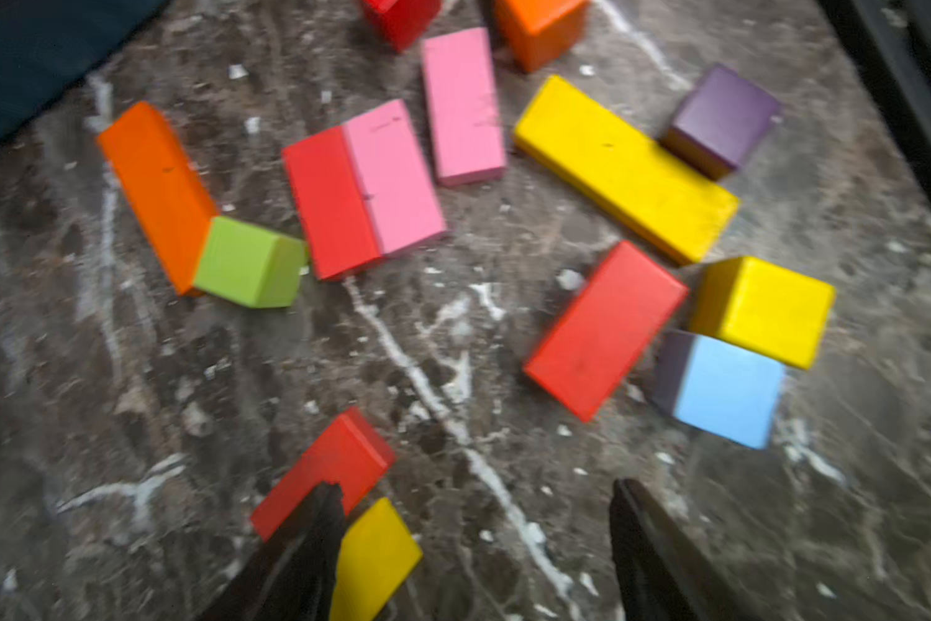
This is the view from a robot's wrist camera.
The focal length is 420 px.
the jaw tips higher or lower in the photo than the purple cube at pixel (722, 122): lower
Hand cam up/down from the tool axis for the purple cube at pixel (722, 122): up
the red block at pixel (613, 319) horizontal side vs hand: right
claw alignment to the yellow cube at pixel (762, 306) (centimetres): 10 to the right, 1 up
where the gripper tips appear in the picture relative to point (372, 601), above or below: above
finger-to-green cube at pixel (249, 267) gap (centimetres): 13
